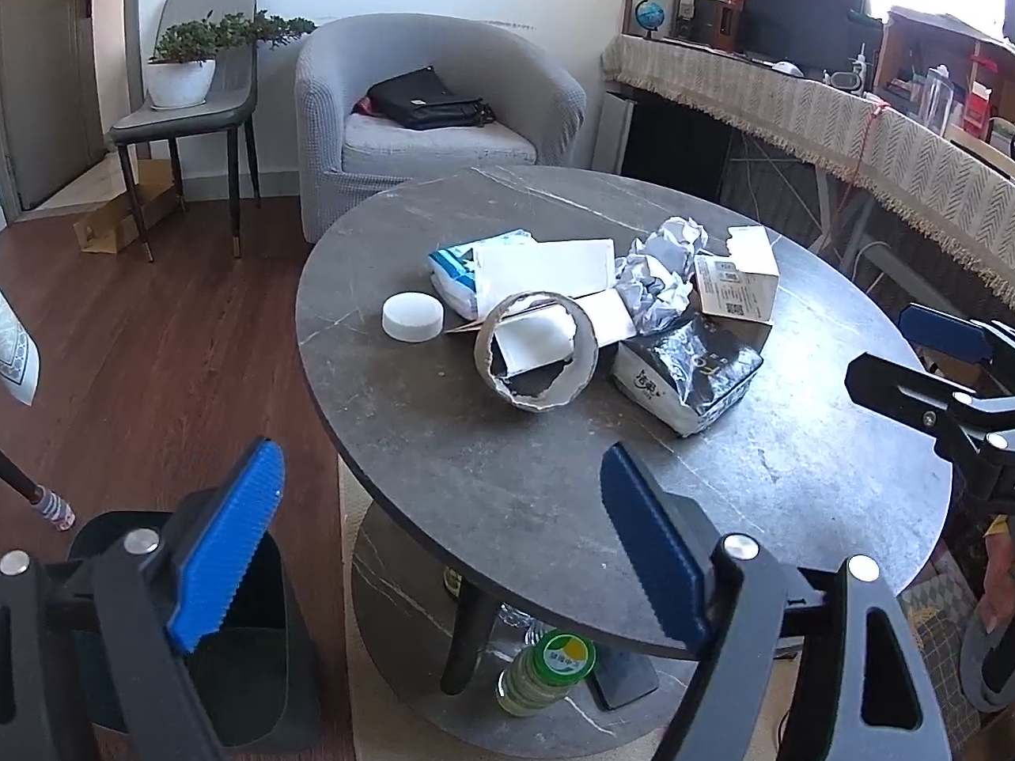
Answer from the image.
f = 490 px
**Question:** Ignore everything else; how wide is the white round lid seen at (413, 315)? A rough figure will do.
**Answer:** around 3 centimetres

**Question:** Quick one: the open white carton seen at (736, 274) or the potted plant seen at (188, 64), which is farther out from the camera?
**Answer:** the potted plant

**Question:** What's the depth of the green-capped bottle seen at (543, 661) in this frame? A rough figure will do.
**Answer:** around 29 centimetres

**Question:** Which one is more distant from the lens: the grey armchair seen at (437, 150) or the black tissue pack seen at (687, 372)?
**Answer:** the grey armchair

